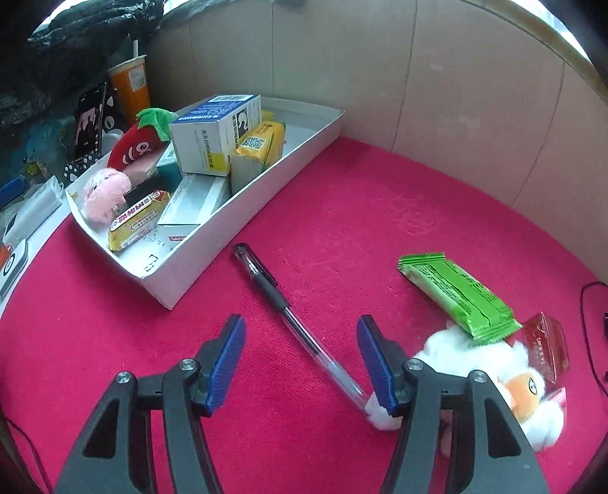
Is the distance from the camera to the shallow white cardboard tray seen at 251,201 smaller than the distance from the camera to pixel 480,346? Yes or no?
no
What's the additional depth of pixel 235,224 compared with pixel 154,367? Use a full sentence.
Behind pixel 154,367, at a greater camera distance, sits pixel 235,224, by 5.0 cm.
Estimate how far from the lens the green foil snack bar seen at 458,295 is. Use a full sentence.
The distance from the camera to the green foil snack bar seen at 458,295 is 11.4 cm.
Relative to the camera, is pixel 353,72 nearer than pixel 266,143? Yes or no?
no
